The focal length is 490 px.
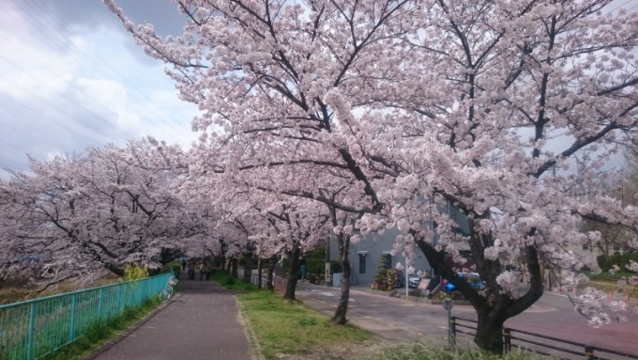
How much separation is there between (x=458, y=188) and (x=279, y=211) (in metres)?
14.3

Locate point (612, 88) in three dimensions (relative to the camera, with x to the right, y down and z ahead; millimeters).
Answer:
(4548, -1412, 7629)

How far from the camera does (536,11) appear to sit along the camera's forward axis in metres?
6.95

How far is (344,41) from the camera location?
28.0 feet

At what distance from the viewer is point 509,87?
27.9ft

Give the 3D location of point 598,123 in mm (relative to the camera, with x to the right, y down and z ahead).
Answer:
(4365, -880, 7691)

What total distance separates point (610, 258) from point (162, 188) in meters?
24.9

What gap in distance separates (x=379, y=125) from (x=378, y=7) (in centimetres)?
189

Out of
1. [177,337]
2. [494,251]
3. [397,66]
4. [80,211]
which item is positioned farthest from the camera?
[80,211]

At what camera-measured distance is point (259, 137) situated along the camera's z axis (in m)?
8.55

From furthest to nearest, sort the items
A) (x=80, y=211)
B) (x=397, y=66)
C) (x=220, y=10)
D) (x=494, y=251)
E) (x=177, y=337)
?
(x=80, y=211)
(x=177, y=337)
(x=397, y=66)
(x=220, y=10)
(x=494, y=251)

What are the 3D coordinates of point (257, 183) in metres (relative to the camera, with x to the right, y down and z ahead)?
(-1.20, 0.07, 9.59)

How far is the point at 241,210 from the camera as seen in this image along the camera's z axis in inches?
576

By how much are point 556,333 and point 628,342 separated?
2.23 m

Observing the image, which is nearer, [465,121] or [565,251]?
[565,251]

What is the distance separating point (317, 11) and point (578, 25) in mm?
4184

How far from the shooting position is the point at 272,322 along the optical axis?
14.3 meters

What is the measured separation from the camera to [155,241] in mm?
24578

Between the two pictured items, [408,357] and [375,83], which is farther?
[375,83]

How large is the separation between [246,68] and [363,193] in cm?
332

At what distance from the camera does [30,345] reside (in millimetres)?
7391

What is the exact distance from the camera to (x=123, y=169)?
24453mm

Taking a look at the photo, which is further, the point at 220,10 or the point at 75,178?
the point at 75,178
